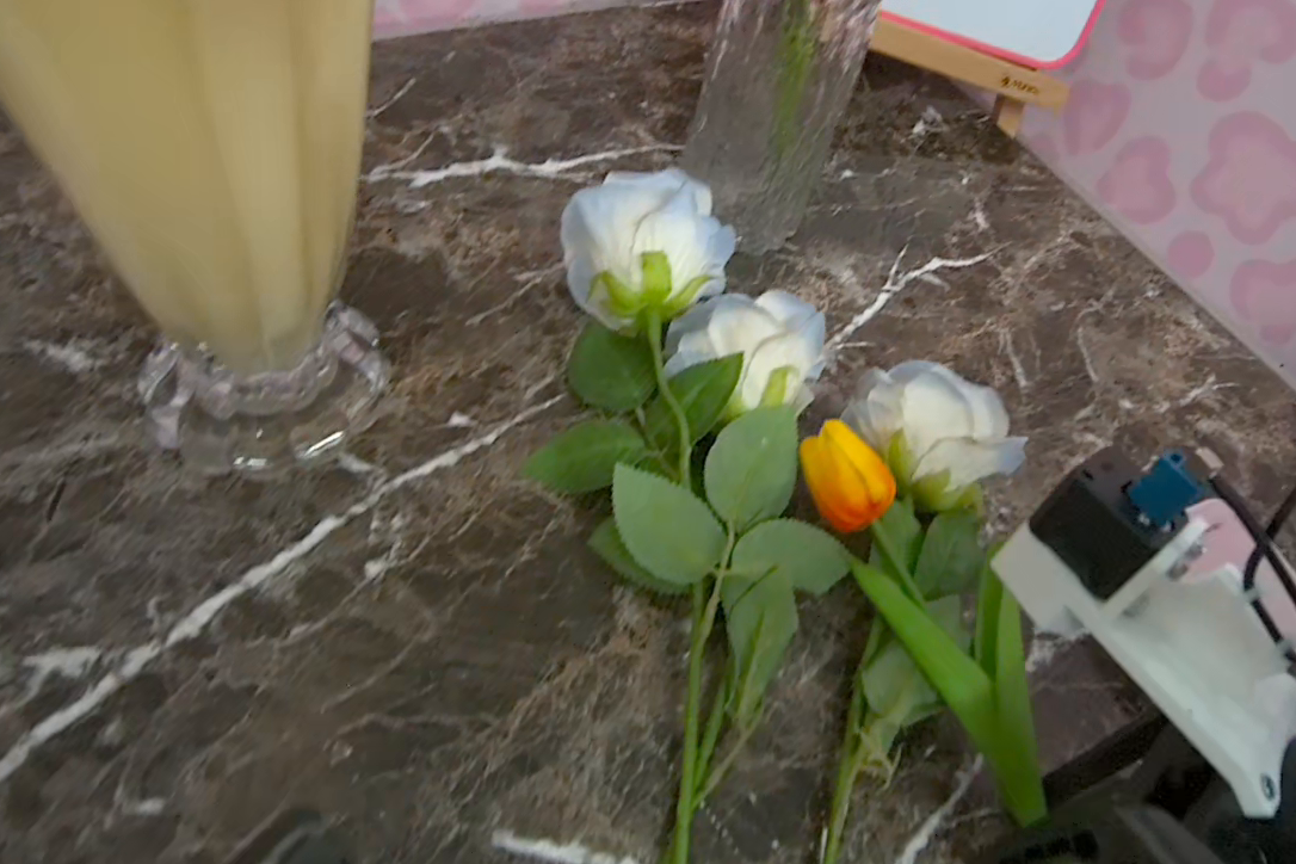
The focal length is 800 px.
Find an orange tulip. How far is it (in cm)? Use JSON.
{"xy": [847, 477], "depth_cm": 33.5}
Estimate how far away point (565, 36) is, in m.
0.550
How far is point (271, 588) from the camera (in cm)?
29.4
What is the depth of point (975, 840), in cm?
30.5
